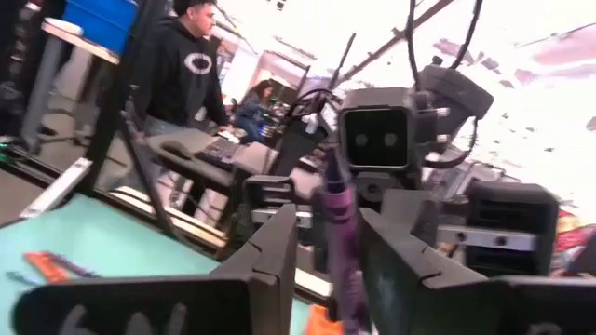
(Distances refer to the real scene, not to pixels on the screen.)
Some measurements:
Question: Compute the norm of the vector from point (396, 134) to point (88, 20). A rough figure will do. Don't use digits.
Answer: Two hundred fifty-five centimetres

Question: Compute the norm of the vector from point (487, 321) to point (205, 156). A rough figure will do. Don't use digits.
Answer: One hundred nineteen centimetres

Question: Compute the norm of the vector from point (141, 199) to point (401, 205). A rough figure will do. Don't use digits.
Answer: Seventy-five centimetres

Question: For point (551, 148) and point (141, 199), which is farther from the camera?
Answer: Point (551, 148)

Question: Point (401, 205) vs point (88, 20), which is nearer the lens?
Answer: Point (401, 205)

Question: I wonder if point (396, 134) is further away from the camera than point (487, 321). (yes/no)
Answer: Yes

